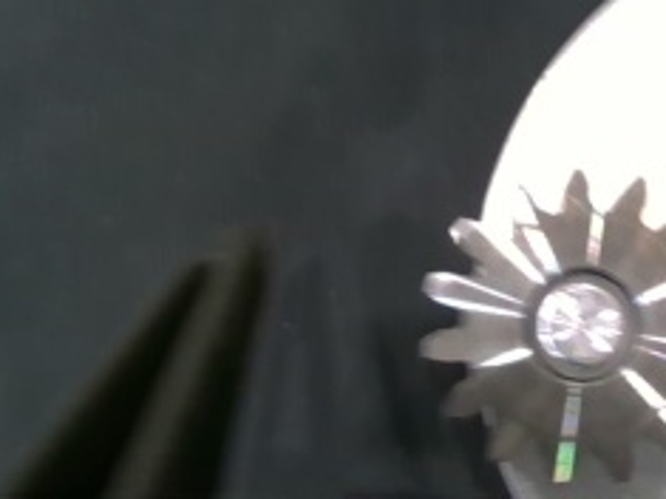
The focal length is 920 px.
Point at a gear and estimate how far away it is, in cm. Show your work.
Position in the image: (596, 335)
Opposite edges: (533, 200), (631, 445)
Size in pixels = sqrt((631 - 533)^2 + (445 - 200)^2) = 264 px
Actual size: about 3.8 cm
Depth = focal length * actual size / size in pixels = 920 * 3.8 / 264 = 13.2 cm
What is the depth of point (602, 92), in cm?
14.3
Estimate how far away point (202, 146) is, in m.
0.153
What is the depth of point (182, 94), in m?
0.153
